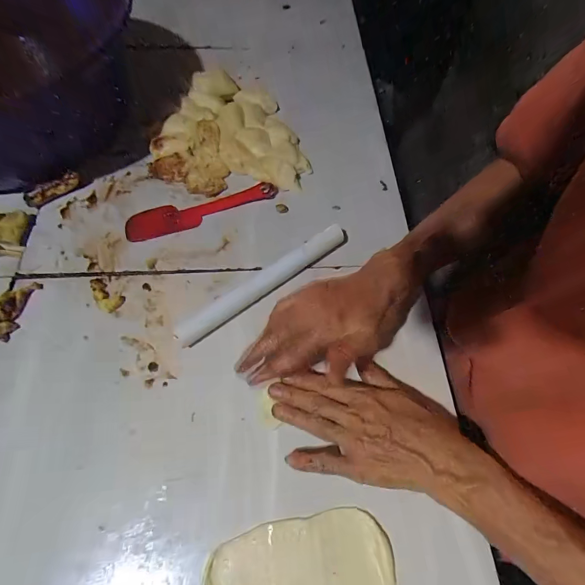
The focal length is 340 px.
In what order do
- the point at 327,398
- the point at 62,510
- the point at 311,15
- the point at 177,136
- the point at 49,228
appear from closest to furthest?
1. the point at 327,398
2. the point at 62,510
3. the point at 49,228
4. the point at 177,136
5. the point at 311,15

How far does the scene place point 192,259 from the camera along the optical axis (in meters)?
0.432

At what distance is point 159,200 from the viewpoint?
47.8 cm

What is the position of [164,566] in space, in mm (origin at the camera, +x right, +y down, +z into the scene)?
(-124, 266, 332)

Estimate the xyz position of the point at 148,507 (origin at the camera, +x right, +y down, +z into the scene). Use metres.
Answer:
(-0.154, 0.230, 0.365)

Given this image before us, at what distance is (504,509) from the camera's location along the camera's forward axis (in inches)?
9.43

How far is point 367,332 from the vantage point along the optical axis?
0.955ft

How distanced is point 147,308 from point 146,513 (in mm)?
220

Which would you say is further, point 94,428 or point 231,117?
point 231,117

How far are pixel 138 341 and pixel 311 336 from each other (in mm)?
209

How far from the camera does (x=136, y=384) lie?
1.189 ft

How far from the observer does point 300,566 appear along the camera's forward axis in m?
0.290

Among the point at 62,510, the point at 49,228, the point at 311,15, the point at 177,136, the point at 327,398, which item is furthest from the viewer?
the point at 311,15

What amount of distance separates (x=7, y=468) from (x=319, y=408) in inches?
13.58

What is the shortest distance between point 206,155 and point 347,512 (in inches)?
18.55

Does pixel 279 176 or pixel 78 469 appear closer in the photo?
pixel 78 469

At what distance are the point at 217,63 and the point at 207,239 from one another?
0.515 m

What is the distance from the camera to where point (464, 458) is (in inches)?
10.38

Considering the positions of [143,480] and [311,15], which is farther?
[311,15]

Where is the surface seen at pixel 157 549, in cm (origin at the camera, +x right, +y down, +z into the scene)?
(-13.5, 25.7, 34.2)

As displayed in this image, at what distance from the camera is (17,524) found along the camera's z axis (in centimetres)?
34.8

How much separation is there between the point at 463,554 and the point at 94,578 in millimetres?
357

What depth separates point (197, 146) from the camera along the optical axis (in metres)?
0.498
